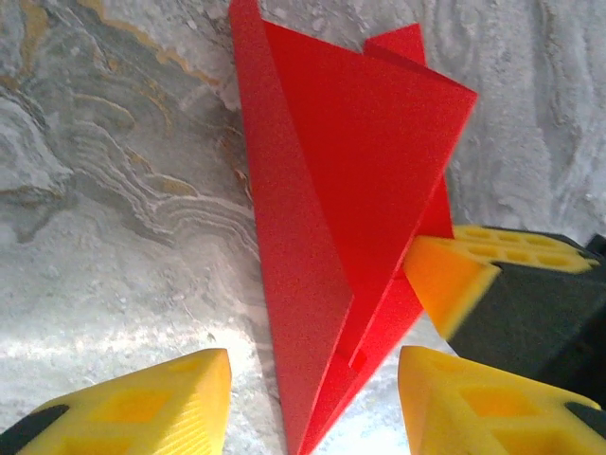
1. depth from camera for the spot at pixel (558,86)
A rough figure will do. Answer in a sentence.
I'd say 242mm.
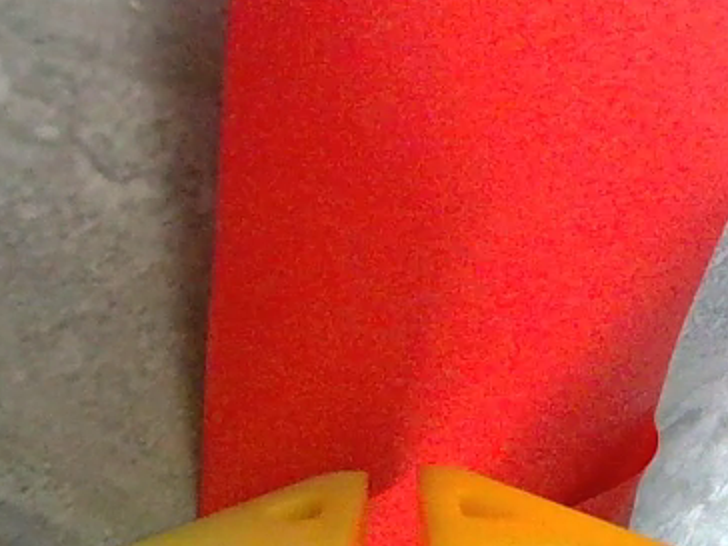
2. depth from camera for the spot at pixel (523,97)
A rough figure will do. Answer in a sentence.
I'd say 76mm.
